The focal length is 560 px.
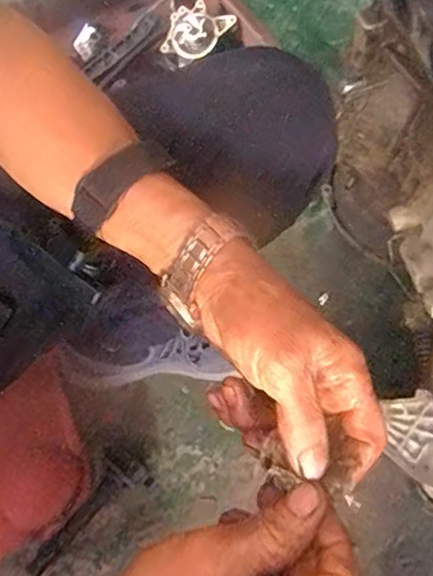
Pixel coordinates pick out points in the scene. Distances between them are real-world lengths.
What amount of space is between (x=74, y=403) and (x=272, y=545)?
0.467 m

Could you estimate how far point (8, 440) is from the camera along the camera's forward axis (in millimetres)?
673

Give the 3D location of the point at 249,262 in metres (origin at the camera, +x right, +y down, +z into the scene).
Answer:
(0.018, -0.015, 0.298)

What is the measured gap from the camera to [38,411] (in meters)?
0.687

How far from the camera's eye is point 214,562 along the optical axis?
0.259 meters

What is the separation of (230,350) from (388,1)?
289 mm

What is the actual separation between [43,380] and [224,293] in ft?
1.523

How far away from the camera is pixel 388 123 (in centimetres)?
53.0

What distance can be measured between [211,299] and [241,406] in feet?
0.185

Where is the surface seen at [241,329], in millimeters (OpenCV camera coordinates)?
(13, 18, 279)

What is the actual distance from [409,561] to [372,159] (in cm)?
41.6

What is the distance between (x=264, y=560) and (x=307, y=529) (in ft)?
0.075

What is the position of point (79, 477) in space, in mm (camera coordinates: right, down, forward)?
(-143, 196, 668)

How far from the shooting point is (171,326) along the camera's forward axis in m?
0.609

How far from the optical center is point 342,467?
28.8cm

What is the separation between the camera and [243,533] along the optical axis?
0.885 feet

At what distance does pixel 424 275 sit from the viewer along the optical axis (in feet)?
1.728

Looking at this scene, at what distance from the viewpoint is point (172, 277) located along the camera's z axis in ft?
1.065
